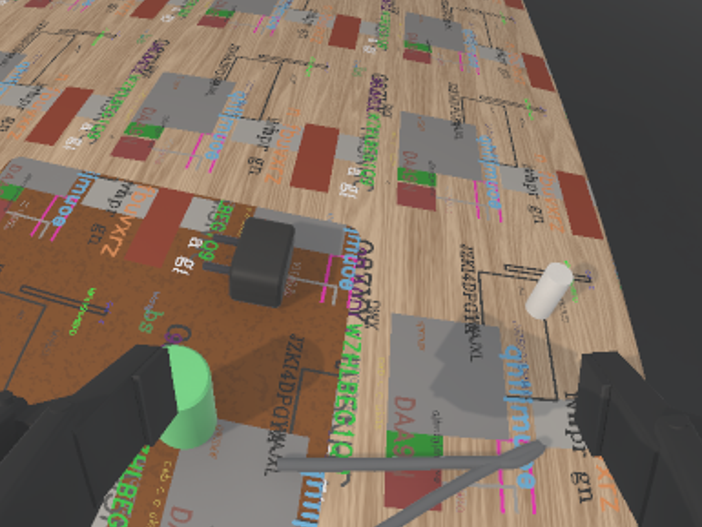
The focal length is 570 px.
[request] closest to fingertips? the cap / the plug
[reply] plug
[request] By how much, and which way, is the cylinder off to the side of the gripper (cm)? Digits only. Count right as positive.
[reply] -7.0
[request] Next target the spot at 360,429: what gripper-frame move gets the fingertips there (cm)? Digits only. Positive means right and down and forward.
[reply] -1.3, +7.0, +9.4
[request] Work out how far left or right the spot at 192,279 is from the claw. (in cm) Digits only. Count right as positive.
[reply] -10.1
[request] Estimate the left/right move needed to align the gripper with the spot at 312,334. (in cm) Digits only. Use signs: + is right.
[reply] -3.8
